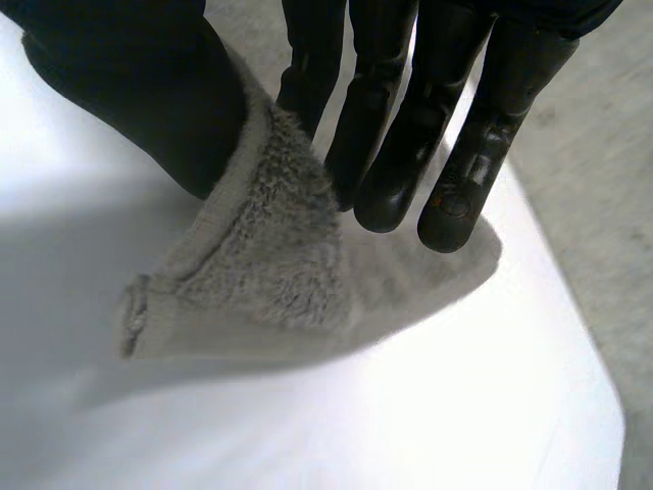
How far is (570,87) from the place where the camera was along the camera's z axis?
1.797 ft

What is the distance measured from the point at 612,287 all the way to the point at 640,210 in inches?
4.39

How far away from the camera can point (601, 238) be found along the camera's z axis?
1.834 ft

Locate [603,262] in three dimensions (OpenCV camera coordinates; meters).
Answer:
(0.397, 0.030, 0.563)

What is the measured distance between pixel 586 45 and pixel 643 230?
0.842ft

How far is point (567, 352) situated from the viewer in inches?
20.10

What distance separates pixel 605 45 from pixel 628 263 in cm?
29.1

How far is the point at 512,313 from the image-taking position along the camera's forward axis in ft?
1.472

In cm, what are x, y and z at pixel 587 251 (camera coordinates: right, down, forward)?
(38.0, 1.4, 57.3)

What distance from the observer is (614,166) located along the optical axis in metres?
0.534

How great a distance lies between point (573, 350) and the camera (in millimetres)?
528

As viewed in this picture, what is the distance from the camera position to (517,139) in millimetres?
602

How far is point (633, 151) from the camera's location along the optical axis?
51.9 centimetres

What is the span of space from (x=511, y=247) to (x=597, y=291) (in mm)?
179

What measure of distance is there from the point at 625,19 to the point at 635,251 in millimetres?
296

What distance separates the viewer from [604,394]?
547 mm

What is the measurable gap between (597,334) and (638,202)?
197mm

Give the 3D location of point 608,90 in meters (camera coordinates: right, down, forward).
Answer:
(0.375, -0.199, 0.523)
